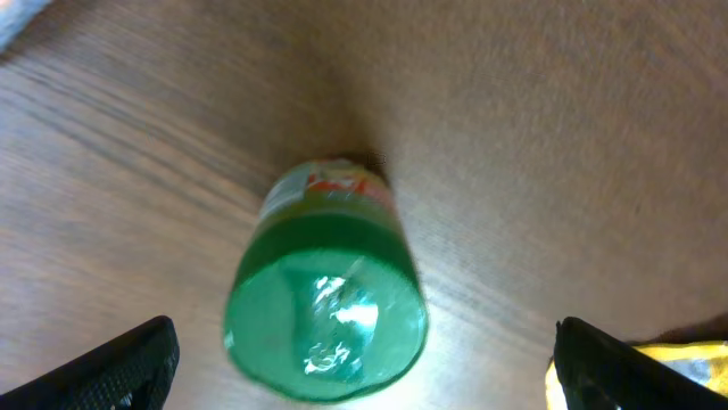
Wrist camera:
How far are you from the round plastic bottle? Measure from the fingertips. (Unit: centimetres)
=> 2.2 centimeters
